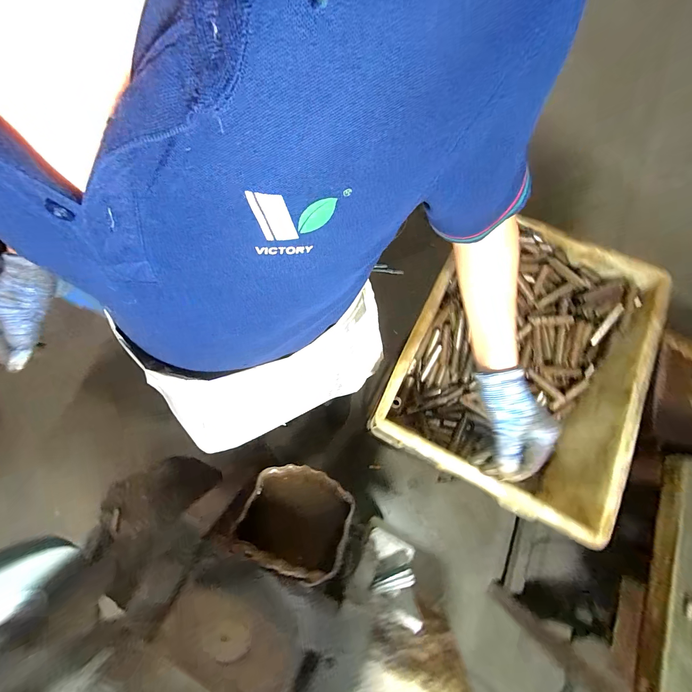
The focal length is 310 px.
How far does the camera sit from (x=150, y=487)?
26.72 inches

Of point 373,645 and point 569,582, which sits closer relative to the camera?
point 373,645

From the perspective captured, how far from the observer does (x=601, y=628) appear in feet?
3.181

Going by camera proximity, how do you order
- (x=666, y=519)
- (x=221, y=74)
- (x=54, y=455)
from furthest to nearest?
(x=54, y=455) > (x=666, y=519) > (x=221, y=74)

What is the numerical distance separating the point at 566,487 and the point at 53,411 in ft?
6.652

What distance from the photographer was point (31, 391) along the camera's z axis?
1493 millimetres

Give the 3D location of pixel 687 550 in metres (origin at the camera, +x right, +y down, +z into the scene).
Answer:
(0.681, 0.408, 0.616)

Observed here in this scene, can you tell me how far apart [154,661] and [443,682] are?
49.3 cm

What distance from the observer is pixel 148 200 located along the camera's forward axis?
0.149m

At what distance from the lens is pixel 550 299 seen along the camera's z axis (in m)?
0.600

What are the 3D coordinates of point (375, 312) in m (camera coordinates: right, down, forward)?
(0.043, -0.049, 0.451)

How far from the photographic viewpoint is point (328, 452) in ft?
3.811

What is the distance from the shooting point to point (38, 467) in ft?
4.342

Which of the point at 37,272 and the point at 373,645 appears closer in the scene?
the point at 37,272

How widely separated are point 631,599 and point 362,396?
0.893 meters

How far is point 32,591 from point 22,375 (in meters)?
1.728

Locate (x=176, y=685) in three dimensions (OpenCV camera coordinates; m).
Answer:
(-0.158, 0.317, 0.288)

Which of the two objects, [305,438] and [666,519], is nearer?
[666,519]

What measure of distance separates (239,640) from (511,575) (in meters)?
1.029

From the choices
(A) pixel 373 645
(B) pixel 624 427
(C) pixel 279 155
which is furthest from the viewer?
(A) pixel 373 645

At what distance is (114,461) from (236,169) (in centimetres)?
180.3

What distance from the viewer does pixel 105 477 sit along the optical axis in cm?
141.4

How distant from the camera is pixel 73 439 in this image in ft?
4.768
